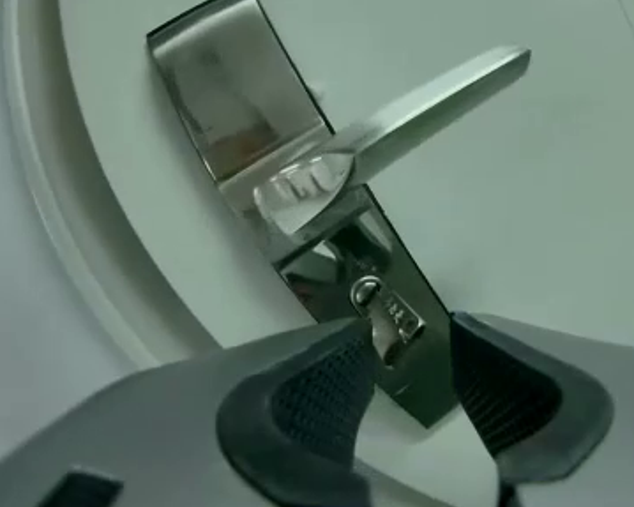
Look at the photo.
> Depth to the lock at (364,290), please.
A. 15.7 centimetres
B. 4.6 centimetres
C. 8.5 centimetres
A
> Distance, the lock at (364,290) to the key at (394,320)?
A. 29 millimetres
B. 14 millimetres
A
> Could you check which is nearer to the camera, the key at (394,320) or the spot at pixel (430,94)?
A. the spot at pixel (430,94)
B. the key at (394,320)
A
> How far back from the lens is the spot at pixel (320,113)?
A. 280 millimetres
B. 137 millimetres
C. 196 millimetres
B
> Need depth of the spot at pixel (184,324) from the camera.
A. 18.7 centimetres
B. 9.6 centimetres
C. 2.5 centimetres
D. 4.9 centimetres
A
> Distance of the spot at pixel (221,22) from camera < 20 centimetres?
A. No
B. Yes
B
